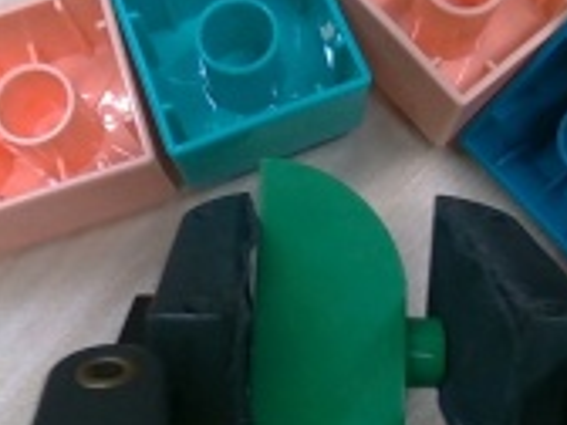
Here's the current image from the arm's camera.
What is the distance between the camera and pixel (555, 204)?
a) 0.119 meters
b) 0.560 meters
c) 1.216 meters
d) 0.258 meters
a
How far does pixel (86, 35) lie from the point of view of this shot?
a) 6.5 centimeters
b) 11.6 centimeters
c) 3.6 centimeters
b
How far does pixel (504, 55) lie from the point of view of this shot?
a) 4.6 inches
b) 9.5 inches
a
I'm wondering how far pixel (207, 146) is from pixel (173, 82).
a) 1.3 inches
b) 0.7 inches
b
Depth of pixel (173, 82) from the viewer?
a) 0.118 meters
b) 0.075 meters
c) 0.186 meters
a
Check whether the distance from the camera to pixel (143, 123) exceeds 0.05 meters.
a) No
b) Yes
b
